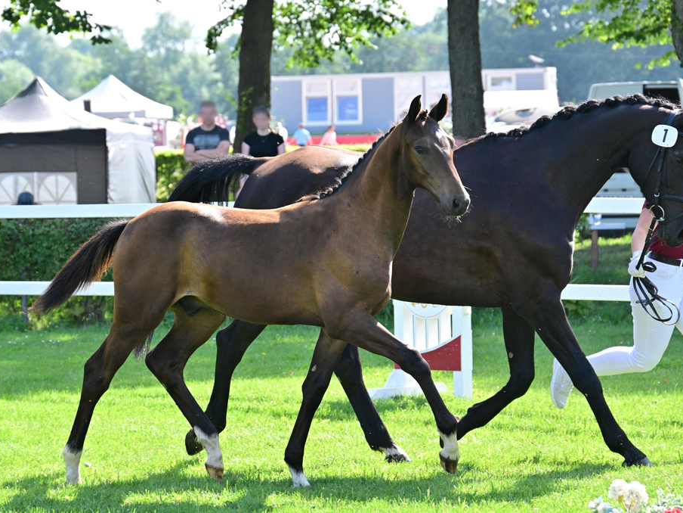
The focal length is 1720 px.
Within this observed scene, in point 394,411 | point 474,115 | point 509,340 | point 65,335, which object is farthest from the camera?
point 474,115

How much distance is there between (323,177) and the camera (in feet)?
38.8

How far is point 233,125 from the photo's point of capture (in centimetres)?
7953

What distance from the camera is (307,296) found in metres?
9.07

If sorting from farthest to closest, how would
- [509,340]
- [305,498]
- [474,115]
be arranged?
[474,115] → [509,340] → [305,498]

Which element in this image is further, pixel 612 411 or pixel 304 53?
pixel 304 53

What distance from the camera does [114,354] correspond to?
941cm

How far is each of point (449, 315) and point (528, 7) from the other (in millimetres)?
17918

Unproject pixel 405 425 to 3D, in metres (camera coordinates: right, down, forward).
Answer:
(0.46, 1.23, 12.51)

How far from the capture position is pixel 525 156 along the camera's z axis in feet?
35.4

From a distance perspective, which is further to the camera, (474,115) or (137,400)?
(474,115)

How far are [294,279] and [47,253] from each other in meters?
12.2

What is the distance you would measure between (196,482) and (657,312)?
10.2 feet

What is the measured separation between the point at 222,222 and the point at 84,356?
8340 millimetres

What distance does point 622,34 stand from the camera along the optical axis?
104 ft

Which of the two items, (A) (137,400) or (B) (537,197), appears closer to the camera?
(B) (537,197)

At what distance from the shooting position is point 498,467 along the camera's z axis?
10.2m

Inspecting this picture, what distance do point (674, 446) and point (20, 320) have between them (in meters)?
11.7

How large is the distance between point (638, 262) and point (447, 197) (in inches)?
110

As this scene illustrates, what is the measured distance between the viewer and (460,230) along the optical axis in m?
10.6

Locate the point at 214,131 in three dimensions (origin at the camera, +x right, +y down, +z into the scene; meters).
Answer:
(-1.67, -1.64, 22.64)

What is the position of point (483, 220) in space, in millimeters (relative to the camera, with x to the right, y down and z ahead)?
(866, -219, 10510)

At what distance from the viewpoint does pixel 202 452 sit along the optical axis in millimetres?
10990
